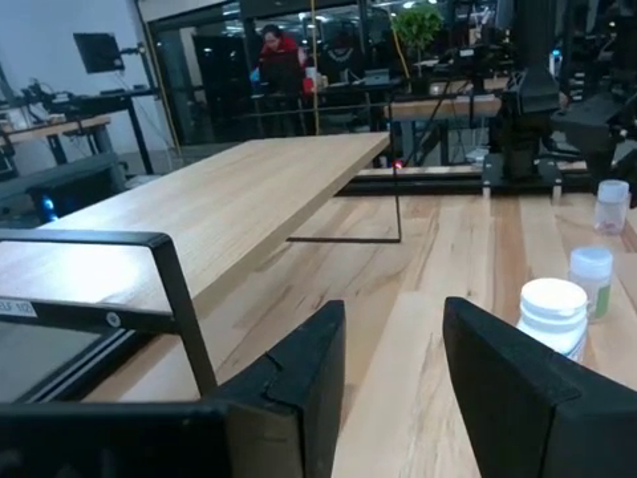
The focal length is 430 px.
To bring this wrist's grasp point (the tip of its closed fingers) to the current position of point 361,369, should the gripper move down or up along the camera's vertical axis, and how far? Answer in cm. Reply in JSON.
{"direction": "down", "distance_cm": 8.9}

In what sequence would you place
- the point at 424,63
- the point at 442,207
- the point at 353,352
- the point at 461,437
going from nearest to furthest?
1. the point at 461,437
2. the point at 353,352
3. the point at 442,207
4. the point at 424,63

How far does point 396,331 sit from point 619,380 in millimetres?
181

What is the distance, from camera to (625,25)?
1.264 ft

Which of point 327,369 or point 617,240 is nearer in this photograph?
point 327,369

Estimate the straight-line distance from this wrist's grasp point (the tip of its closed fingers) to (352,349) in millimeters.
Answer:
286

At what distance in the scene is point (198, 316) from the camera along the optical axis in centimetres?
19.7

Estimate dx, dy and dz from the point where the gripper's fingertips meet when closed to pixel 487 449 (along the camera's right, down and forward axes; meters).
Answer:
(0.013, 0.019, -0.031)

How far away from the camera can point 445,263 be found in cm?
51.1

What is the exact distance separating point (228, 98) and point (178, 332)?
3620 mm

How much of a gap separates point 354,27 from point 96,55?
74.62 inches

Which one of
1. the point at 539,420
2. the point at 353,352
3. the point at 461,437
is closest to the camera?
the point at 539,420

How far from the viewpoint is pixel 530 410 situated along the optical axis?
6.1 cm

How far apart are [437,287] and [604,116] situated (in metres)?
0.24

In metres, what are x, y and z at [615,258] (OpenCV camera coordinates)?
(0.337, 0.022, 0.459)

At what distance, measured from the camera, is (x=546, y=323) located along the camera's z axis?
0.26 m

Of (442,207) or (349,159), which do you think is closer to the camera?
(349,159)

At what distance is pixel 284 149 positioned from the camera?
1.637ft

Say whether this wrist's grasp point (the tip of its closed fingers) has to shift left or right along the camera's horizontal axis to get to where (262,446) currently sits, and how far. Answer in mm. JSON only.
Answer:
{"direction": "left", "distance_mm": 25}

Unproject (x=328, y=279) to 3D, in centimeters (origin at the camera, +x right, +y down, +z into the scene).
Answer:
(1.3, 4.8, 51.5)

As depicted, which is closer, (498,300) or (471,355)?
(471,355)

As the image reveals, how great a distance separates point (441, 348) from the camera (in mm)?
365

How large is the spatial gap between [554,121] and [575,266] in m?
0.19

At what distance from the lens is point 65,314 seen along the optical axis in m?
0.21

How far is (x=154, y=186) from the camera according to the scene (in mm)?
411

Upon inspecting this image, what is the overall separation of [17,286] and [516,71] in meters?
0.65

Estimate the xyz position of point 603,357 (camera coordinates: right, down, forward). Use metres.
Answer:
(0.226, 0.094, 0.321)
